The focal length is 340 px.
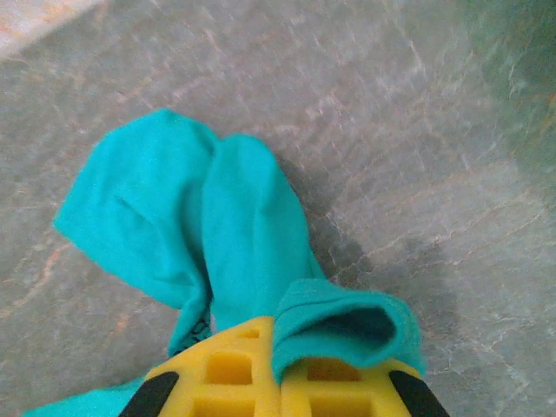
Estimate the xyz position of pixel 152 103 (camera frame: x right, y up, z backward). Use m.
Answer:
(-0.122, 0.096, -0.318)

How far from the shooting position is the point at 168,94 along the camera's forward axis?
31.3 cm

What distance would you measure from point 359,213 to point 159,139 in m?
0.169

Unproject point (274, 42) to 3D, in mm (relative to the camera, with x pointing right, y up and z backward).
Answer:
(-5, 135, -279)

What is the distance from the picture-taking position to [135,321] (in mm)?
290

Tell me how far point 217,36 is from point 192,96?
0.193ft

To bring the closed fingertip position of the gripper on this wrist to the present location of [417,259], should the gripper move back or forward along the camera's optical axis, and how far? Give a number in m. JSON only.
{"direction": "forward", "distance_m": 0.123}

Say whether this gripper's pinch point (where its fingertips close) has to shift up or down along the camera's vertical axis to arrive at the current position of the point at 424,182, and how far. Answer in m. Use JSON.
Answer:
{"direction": "up", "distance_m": 0.050}

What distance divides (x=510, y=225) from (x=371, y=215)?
81 mm

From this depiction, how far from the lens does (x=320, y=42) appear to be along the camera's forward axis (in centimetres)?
26.3

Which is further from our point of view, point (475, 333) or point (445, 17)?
point (445, 17)

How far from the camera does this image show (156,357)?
0.911ft

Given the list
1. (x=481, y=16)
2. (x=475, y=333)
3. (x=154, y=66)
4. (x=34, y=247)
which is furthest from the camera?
(x=34, y=247)

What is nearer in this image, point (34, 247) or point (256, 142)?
point (256, 142)

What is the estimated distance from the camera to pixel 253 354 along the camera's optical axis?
0.070 meters

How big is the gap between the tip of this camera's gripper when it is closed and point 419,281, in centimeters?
14.9

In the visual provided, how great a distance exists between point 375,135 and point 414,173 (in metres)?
0.038

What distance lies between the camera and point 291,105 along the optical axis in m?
0.265

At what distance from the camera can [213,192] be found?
0.256 meters

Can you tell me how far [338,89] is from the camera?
0.252m

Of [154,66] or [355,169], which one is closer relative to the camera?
[355,169]

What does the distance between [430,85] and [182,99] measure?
206 mm

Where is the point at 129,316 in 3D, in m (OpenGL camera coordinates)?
(-0.133, -0.097, -0.294)

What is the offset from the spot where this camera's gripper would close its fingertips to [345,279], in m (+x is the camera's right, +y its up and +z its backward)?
(0.043, -0.015, -0.138)

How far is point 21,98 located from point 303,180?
370 millimetres

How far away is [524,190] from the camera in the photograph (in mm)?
200

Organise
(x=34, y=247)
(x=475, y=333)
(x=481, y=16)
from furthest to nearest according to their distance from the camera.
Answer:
(x=34, y=247) → (x=481, y=16) → (x=475, y=333)
